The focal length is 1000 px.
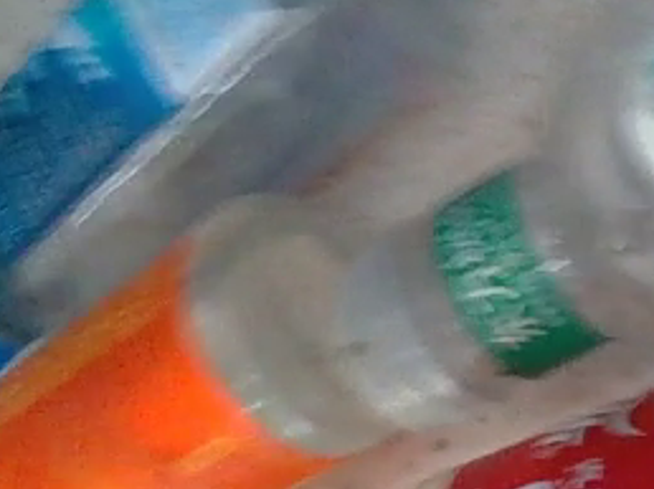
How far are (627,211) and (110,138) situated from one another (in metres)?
0.115

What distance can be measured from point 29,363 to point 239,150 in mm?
65

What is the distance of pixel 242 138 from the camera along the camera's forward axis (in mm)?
219

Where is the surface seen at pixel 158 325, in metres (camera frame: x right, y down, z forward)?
(-0.031, 0.016, 0.194)

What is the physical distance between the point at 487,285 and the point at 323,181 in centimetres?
8.2

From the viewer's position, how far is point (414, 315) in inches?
7.06

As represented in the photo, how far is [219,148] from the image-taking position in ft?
0.724

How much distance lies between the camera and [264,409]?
18.8 centimetres

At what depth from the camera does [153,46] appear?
0.213 meters

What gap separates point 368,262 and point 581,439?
53 millimetres

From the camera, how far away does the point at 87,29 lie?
0.734 feet

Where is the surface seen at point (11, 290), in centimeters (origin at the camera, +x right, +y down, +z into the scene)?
(-7.0, 1.1, 24.2)

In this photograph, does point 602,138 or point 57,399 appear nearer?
point 602,138

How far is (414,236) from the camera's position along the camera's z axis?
0.599 feet

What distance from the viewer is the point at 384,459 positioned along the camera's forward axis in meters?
0.235

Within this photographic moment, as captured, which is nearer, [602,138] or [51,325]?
[602,138]

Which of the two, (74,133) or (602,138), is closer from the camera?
(602,138)
